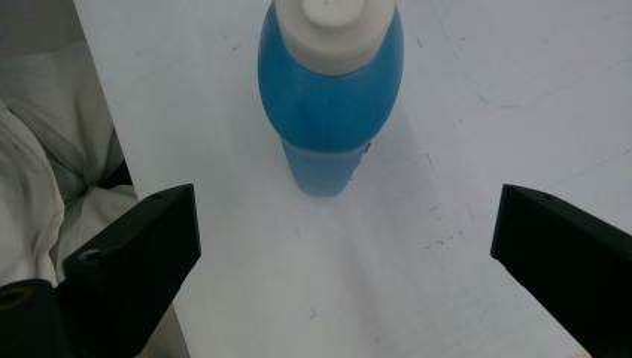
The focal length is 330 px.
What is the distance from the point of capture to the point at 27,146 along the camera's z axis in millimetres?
389

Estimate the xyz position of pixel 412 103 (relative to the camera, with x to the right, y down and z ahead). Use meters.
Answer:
(0.083, -0.065, 0.279)

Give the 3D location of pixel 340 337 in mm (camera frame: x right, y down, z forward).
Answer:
(20, 125, 253)

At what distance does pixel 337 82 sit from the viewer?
0.10m

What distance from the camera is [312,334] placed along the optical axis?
25.4 centimetres

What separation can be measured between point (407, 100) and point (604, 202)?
182mm

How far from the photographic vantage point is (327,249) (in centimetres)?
26.3

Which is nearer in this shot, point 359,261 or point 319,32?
point 319,32

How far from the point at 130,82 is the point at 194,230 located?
0.824 ft

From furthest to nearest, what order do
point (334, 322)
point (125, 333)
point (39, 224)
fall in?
point (39, 224) → point (334, 322) → point (125, 333)

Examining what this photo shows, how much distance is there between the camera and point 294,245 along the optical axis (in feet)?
0.86

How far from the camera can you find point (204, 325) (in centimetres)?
25.6

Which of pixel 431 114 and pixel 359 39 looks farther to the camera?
pixel 431 114

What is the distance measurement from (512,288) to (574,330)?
0.22 meters

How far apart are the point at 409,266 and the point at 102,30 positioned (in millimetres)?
340

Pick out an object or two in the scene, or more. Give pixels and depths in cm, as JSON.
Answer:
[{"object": "bottle", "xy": [328, 90], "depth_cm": 10.1}]

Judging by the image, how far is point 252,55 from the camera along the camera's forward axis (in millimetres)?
287

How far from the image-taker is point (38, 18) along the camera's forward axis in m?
1.01
